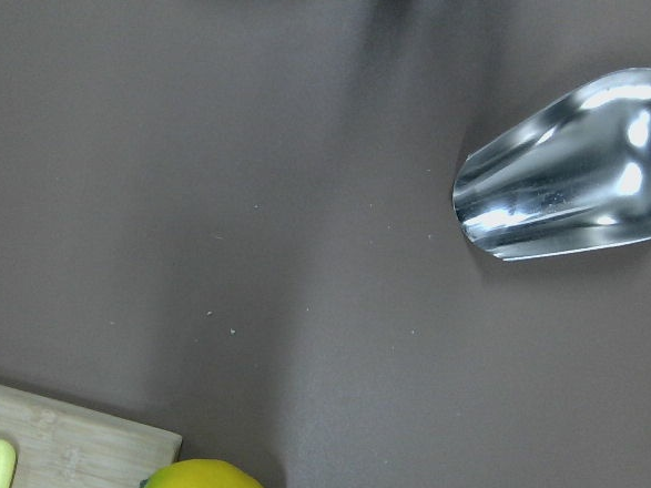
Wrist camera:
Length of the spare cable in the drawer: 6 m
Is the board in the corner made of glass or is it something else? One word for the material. Wood
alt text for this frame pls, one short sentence A shiny metal scoop and the corner of a wooden board on a grey-brown surface.
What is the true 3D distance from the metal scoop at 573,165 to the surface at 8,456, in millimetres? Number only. 396
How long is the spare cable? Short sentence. The spare cable is 6 m long.
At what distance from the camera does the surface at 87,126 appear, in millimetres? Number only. 338
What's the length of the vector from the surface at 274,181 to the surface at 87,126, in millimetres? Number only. 128
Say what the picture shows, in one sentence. Looking down at a mostly bare grey-brown surface with small specks, there's a shiny metal scoop at the right, and a light wooden board and a rounded yellow object cut off at the lower left.
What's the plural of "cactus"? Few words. Cacti or cactuses
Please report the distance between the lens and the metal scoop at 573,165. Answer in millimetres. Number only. 311
